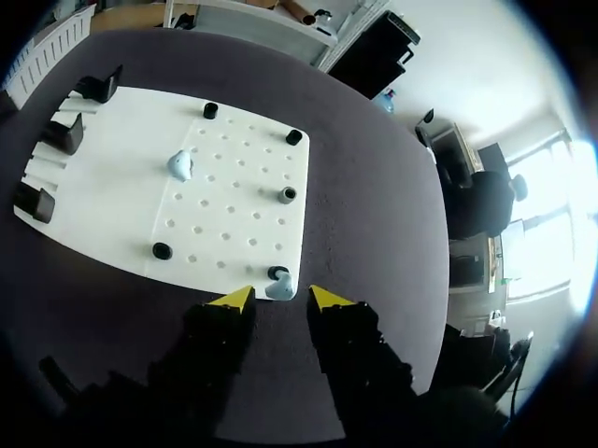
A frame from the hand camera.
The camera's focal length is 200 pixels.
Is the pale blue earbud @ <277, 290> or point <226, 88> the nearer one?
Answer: the pale blue earbud @ <277, 290>
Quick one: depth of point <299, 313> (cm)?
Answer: approximately 14.9 cm
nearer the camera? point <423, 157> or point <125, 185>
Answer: point <125, 185>
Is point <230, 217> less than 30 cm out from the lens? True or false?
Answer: true
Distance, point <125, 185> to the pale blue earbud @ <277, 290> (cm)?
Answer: approximately 13.0 cm
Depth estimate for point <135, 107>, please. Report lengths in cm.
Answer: approximately 11.8 cm
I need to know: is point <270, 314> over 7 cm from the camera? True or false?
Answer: true
